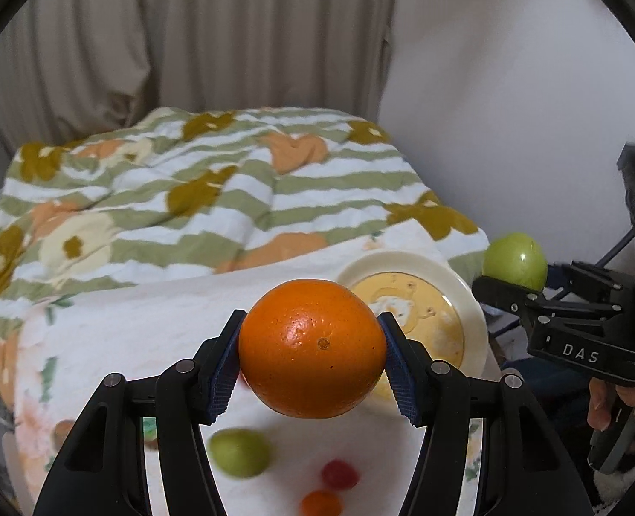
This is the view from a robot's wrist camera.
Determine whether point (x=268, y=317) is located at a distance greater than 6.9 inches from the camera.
No.
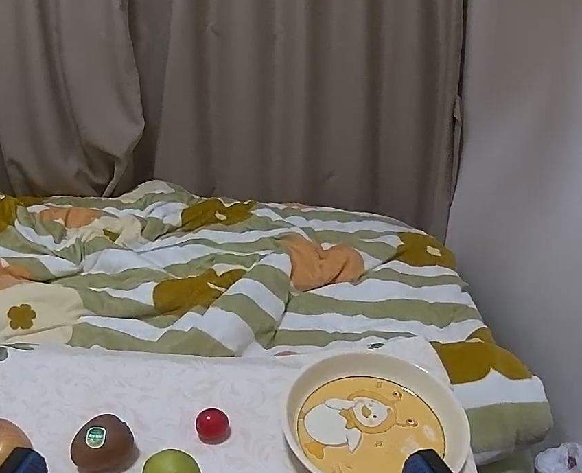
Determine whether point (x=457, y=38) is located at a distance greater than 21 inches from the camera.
Yes.
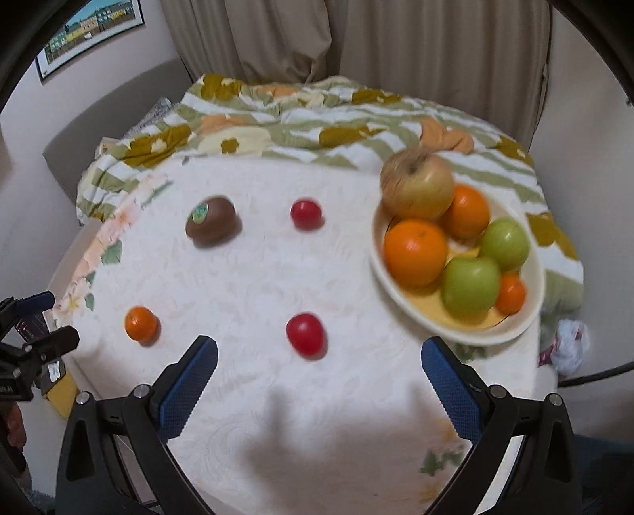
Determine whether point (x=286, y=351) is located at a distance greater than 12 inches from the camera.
No.
